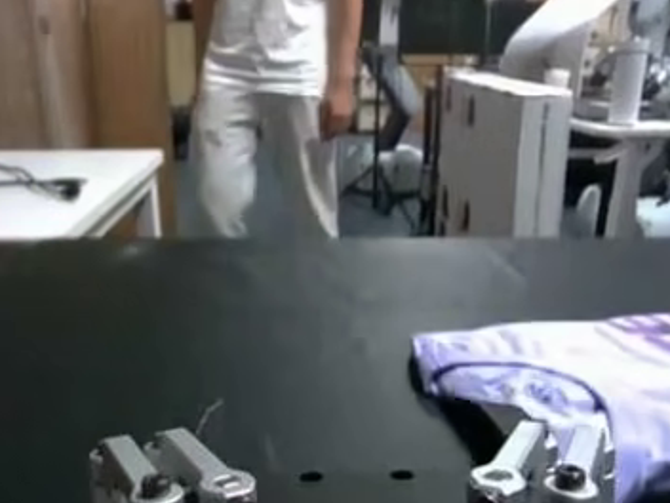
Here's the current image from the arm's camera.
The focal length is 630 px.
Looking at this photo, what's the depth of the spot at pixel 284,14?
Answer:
Somewhere near 1599 millimetres.
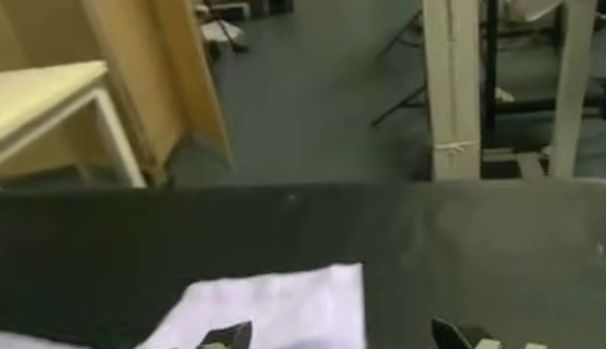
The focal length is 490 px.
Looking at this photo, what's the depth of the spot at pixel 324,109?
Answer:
Somewhere near 2796 millimetres.
